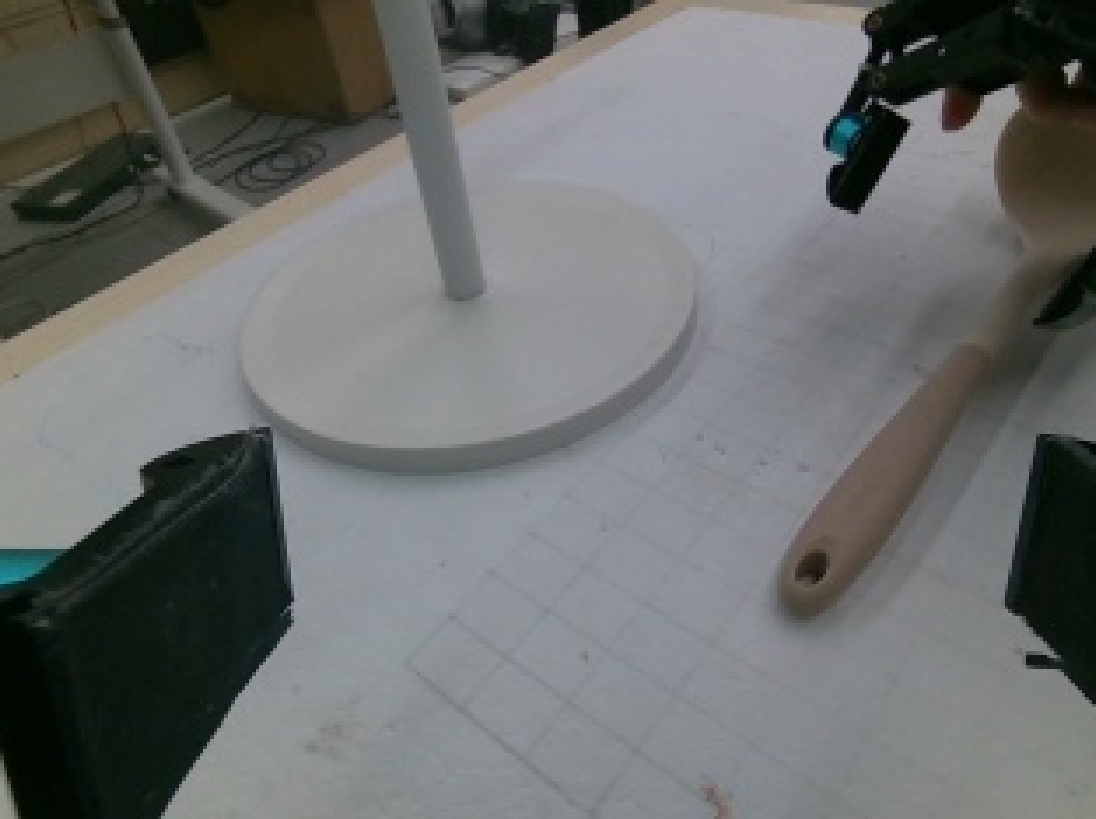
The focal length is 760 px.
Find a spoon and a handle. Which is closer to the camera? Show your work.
Spoon: at (1069, 169), depth ≈ 32.8 cm
Handle: at (845, 530), depth ≈ 23.4 cm
Comparison: 23.4 < 32.8
Closer to the camera: handle
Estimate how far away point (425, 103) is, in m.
0.288
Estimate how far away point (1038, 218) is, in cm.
34.2
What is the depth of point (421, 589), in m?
0.251
